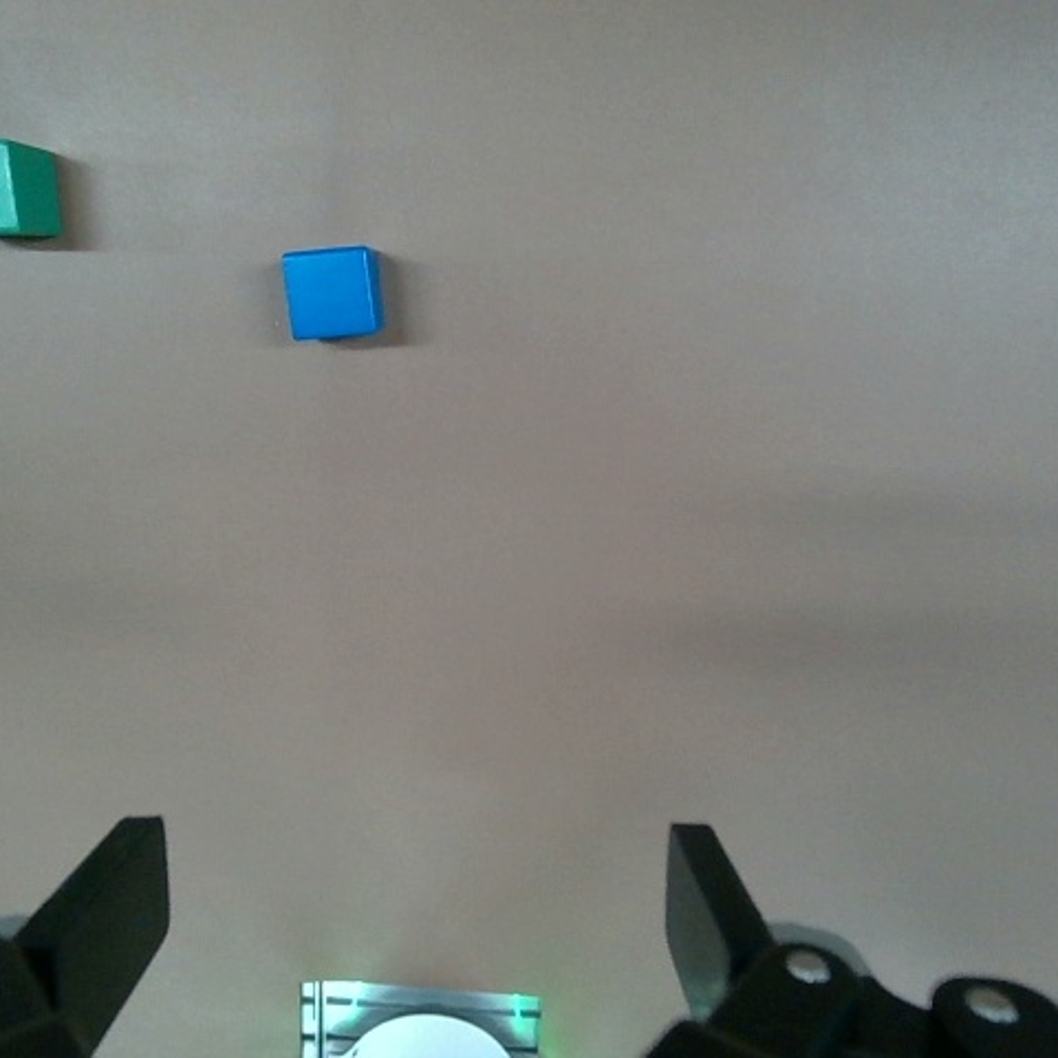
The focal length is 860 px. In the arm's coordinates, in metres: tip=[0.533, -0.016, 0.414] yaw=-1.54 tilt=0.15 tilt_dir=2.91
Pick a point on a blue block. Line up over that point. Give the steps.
Blue block: at (333, 285)
Where the gripper would land: (484, 463)
Offset right in the image ≈ -0.083 m
Offset up in the image ≈ 0.114 m
Image right, in the arm's axes = (cos(yaw), sin(yaw)) = (cos(-1.54), sin(-1.54)) = (0.031, -1.000)
Image up, in the arm's axes = (-sin(yaw), cos(yaw)) = (1.000, 0.031)
Move = offset right × image right + offset up × image up = -0.083 × (0.031, -1.000) + 0.114 × (1.000, 0.031) = (0.111, 0.087) m
Target = tip + move = (0.533, -0.016) + (0.111, 0.087) = (0.644, 0.071) m
Distance to move = √(0.111² + 0.087²) = 0.141 m
Lined up before the move (within 0.02 m)? 0.141 ≥ 0.02, so no
